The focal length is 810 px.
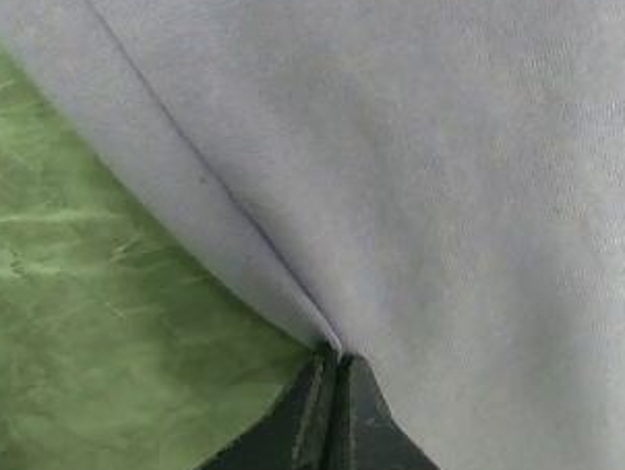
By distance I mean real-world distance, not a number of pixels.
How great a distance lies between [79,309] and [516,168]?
0.261ft

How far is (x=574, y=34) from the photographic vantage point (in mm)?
136

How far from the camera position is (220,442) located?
0.15m

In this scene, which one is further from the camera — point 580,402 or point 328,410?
point 580,402

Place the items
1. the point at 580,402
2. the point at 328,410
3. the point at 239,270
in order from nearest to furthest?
the point at 328,410, the point at 239,270, the point at 580,402

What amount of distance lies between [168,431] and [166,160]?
0.05 metres

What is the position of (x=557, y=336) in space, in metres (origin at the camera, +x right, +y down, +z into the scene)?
(0.048, 0.020, 0.156)

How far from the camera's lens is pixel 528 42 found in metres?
0.14

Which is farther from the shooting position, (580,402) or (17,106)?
(580,402)

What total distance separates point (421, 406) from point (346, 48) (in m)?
0.07

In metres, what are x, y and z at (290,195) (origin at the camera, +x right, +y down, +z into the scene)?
(-0.003, -0.006, 0.137)

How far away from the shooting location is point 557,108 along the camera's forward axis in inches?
5.52

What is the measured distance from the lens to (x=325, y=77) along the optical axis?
0.13 m

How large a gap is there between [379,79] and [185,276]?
0.153 feet

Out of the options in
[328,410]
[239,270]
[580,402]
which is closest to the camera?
[328,410]

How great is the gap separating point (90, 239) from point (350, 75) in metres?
0.05

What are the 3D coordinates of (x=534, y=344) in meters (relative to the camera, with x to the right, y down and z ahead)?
(0.044, 0.022, 0.156)

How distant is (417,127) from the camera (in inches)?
5.43

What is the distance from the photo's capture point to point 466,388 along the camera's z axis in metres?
0.16

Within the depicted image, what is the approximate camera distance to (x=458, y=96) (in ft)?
0.45

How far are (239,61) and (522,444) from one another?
0.317 feet

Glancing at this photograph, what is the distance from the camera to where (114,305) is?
0.459 feet

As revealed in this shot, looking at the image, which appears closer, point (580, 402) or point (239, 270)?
point (239, 270)
